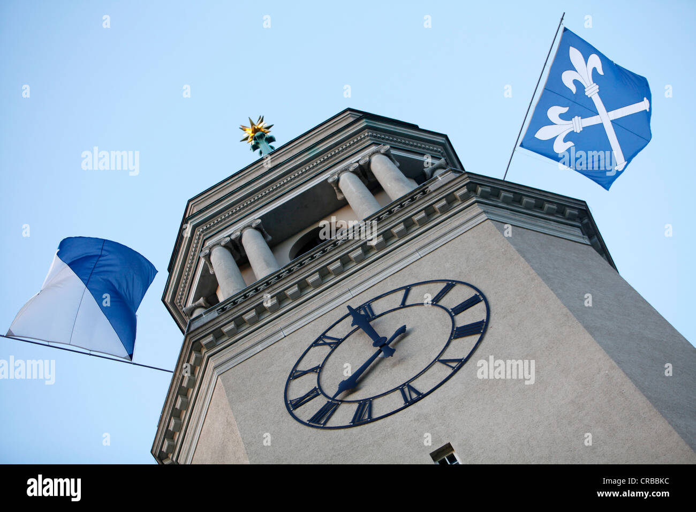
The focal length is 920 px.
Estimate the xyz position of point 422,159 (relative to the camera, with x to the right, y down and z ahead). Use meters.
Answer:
(1.84, -2.38, 22.89)

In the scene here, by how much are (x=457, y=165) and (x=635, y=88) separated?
271 inches

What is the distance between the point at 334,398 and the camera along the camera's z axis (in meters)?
14.2

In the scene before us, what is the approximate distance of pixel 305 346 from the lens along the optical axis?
623 inches

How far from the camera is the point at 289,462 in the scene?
13211mm

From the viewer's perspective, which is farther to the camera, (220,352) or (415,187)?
(415,187)

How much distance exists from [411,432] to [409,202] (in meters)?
6.37

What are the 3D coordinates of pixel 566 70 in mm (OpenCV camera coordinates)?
(4362, -3700, 18406)

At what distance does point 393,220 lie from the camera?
17.7 m

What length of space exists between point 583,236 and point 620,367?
6.46 meters

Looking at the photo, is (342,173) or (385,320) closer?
(385,320)

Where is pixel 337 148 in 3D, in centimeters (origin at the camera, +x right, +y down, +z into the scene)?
(-26, -272, 2334)

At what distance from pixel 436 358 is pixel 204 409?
4.51 meters

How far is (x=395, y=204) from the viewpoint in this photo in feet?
60.4

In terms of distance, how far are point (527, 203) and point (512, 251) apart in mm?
2913

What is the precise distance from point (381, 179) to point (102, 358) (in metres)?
7.43

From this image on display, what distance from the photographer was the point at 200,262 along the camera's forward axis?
22234mm

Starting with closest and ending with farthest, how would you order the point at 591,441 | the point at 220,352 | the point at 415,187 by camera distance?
the point at 591,441, the point at 220,352, the point at 415,187

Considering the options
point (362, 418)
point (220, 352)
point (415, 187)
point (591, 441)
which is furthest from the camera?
point (415, 187)

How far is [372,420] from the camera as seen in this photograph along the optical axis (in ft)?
43.9

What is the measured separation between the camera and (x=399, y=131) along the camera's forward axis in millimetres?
23938

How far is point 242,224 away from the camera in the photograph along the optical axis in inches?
877

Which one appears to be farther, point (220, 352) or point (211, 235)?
point (211, 235)
